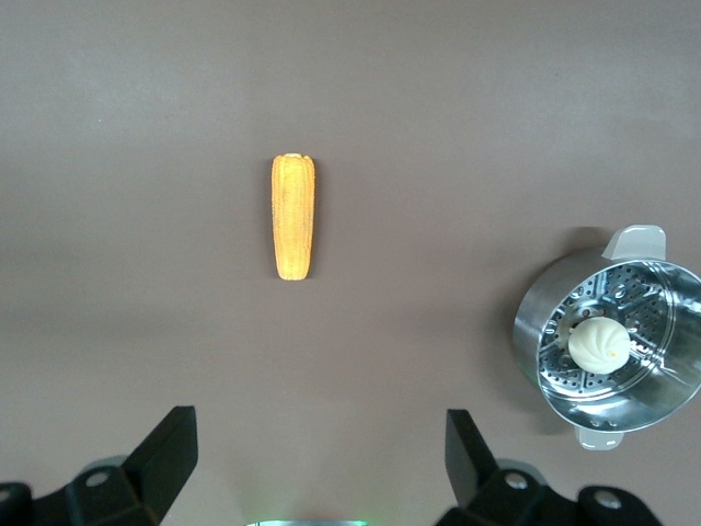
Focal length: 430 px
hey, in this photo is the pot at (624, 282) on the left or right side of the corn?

Right

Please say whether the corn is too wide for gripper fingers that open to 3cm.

Yes

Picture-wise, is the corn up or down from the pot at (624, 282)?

Up

